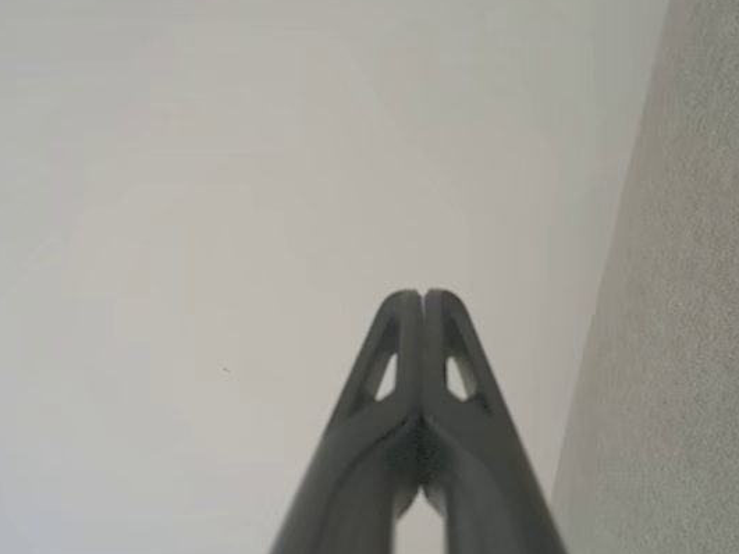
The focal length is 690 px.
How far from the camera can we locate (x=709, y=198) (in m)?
0.241

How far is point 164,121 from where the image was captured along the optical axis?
1.898ft

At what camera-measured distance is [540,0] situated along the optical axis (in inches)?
20.41

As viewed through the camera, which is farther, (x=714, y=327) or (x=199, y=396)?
(x=199, y=396)

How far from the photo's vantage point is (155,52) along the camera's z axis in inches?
21.60

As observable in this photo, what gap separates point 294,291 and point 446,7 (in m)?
0.295

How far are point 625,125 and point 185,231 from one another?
39.7 cm

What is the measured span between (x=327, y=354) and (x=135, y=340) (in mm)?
186

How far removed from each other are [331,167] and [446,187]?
0.336 ft

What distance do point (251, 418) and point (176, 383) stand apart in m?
0.087

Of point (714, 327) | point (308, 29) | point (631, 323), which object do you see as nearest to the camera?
point (714, 327)

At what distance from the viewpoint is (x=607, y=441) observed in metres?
0.392

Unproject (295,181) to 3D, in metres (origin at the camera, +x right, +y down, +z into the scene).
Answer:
(-0.063, -0.086, 0.607)

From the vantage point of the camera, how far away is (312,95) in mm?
567

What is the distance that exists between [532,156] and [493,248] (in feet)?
0.321

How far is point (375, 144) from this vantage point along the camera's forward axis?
0.589 meters

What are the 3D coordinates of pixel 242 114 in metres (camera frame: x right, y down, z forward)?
(-0.104, -0.137, 0.576)

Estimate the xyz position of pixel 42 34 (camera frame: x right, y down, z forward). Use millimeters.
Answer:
(-251, -189, 538)

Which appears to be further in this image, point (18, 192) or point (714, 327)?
point (18, 192)

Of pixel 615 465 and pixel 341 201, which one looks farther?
pixel 341 201

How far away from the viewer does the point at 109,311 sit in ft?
2.197

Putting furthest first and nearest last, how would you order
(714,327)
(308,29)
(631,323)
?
1. (308,29)
2. (631,323)
3. (714,327)

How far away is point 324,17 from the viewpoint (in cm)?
53.2
